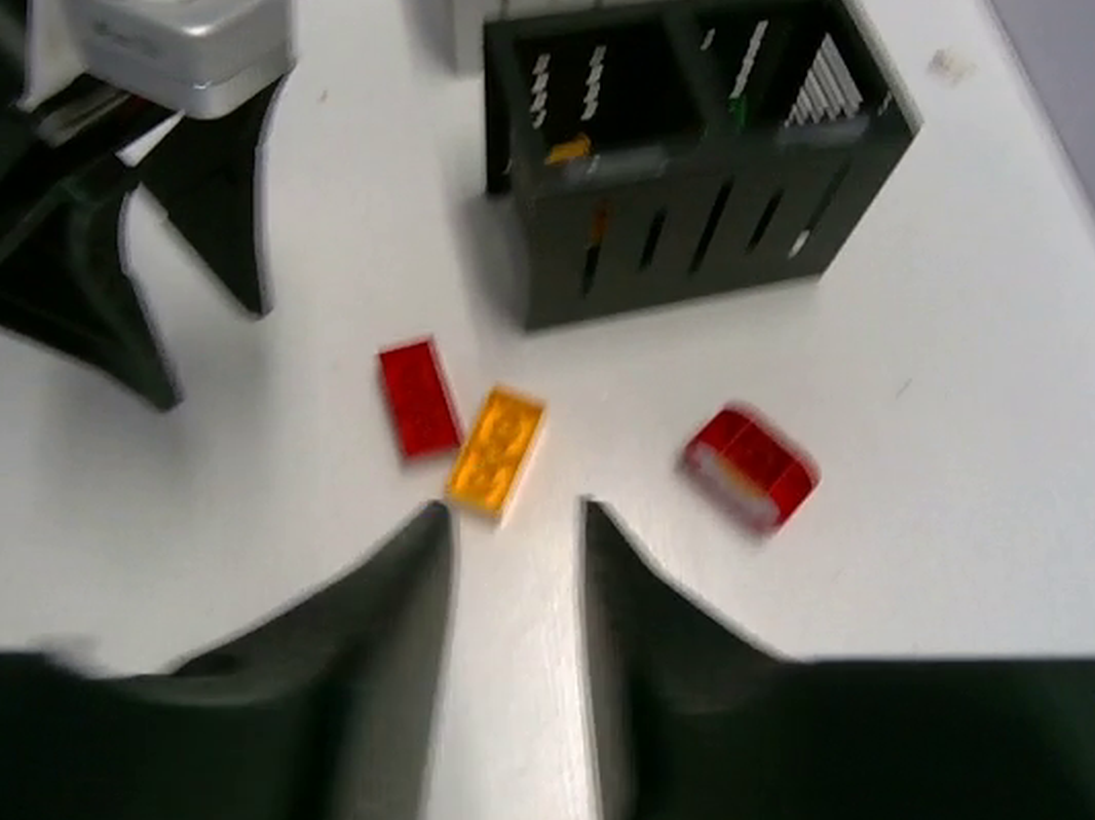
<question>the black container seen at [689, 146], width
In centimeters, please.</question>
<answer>15 cm</answer>
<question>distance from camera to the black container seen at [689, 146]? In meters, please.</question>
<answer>0.36 m</answer>
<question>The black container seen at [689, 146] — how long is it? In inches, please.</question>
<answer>9 in</answer>
